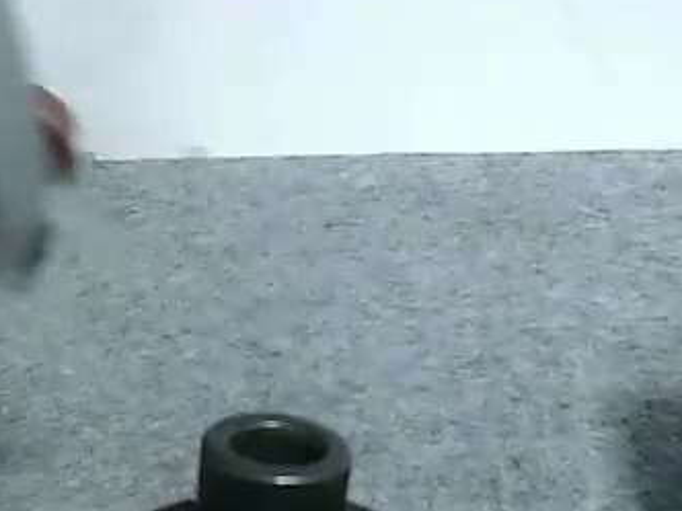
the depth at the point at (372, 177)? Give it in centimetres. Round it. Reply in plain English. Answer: The point at (372, 177) is at a depth of 44 centimetres.
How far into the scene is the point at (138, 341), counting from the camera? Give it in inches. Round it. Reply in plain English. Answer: Along the camera's viewing axis, the point at (138, 341) is 14 inches out.
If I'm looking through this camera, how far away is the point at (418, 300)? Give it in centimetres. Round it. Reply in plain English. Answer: In camera coordinates, the point at (418, 300) has a depth of 35 centimetres.
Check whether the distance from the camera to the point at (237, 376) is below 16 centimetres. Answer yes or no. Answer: no
